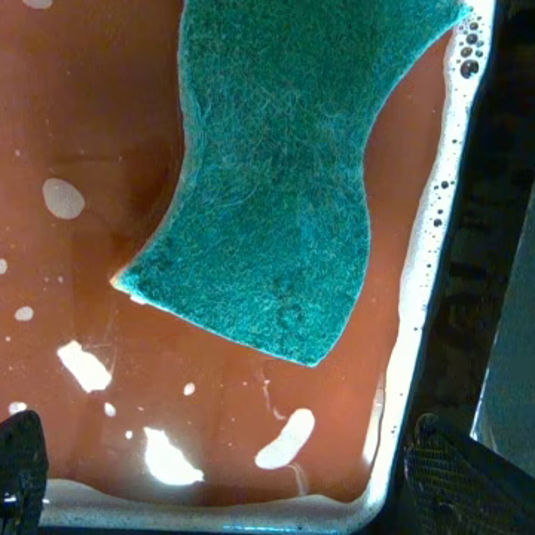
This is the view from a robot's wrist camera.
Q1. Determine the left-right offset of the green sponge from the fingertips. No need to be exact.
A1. right 7 mm

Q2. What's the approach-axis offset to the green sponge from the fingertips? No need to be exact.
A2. 49 mm

